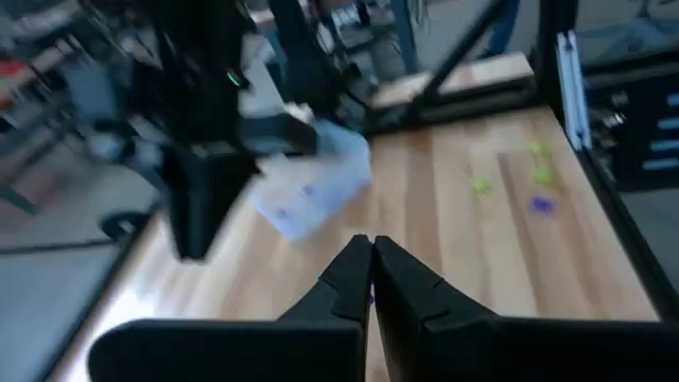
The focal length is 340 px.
Input: Tell which is farther away: the point at x=335, y=228 or the point at x=433, y=253.
Output: As for the point at x=335, y=228 and the point at x=433, y=253, the farther away is the point at x=335, y=228.
Input: So how far is the point at x=433, y=253 from the point at x=634, y=172? Round it.
Output: The actual distance between the point at x=433, y=253 and the point at x=634, y=172 is close to 17 inches.
Input: If you measured straight from the point at x=570, y=266 to the point at x=335, y=228 with a ruler, what would you get? Round it.
Output: A string stretched from the point at x=570, y=266 to the point at x=335, y=228 would measure 11 inches.
Input: I want the one farther from the camera, the point at x=164, y=293 or the point at x=16, y=103.
Output: Out of the point at x=164, y=293 and the point at x=16, y=103, the one further from the camera is the point at x=16, y=103.
Input: what is distance between the point at x=16, y=103 and the point at x=650, y=90
Round it.
Output: A straight line from the point at x=16, y=103 to the point at x=650, y=90 would be 164 inches long.
Input: Which is nearer in depth, the point at x=634, y=172 or the point at x=650, y=90?
Output: Between the point at x=634, y=172 and the point at x=650, y=90, the one closer to the camera is the point at x=650, y=90.
